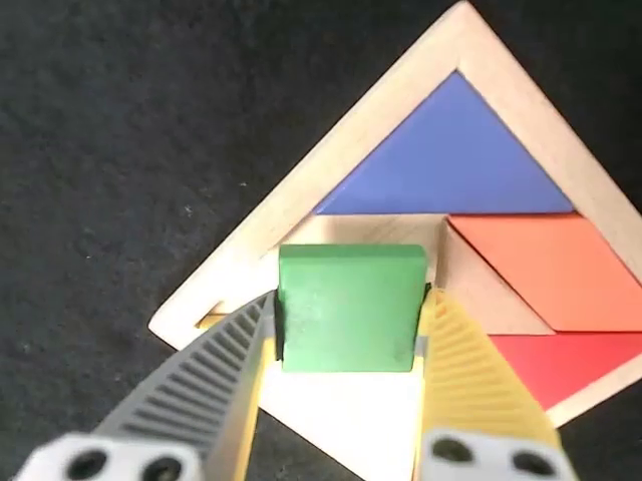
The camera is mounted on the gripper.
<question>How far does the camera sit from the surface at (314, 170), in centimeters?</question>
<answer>The surface at (314, 170) lies at roughly 11.6 cm from the camera.</answer>
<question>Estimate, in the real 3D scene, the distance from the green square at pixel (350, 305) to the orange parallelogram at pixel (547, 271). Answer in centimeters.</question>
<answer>The distance of the green square at pixel (350, 305) from the orange parallelogram at pixel (547, 271) is about 5.9 cm.</answer>
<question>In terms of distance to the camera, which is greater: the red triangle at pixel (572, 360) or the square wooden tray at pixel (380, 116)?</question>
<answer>From the camera's viewpoint, the farther of the red triangle at pixel (572, 360) and the square wooden tray at pixel (380, 116) is the red triangle.</answer>
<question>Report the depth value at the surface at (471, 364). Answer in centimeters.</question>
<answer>The surface at (471, 364) has a depth from the camera of 9.6 cm.</answer>
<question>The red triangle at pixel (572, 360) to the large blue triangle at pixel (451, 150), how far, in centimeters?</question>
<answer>Taking depth into account, the red triangle at pixel (572, 360) and the large blue triangle at pixel (451, 150) are 8.1 cm apart.</answer>
